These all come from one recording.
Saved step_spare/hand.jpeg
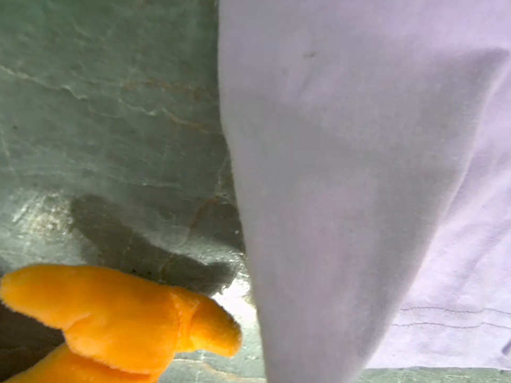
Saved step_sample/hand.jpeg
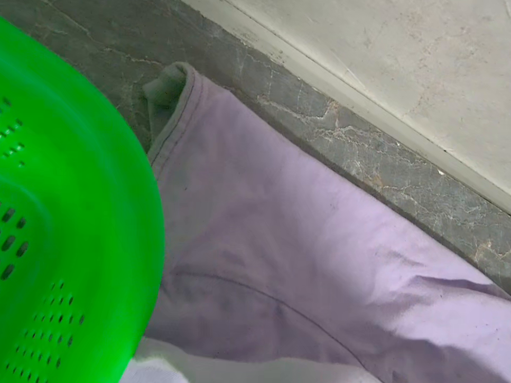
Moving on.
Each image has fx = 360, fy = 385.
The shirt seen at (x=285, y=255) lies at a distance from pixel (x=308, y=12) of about 17.0 cm.
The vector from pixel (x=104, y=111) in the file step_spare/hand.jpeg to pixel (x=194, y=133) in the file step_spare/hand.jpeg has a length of 2.5 cm.
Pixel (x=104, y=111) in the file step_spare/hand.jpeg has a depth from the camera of 10.7 cm.
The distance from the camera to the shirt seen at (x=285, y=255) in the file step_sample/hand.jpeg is 26.2 cm.
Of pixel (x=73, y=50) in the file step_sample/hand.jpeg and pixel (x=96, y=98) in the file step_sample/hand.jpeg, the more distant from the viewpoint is pixel (x=73, y=50) in the file step_sample/hand.jpeg.
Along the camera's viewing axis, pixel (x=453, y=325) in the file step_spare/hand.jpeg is 14.5 cm out.
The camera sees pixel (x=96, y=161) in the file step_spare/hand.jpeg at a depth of 11.0 cm.
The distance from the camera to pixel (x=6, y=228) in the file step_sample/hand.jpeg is 18.8 cm.
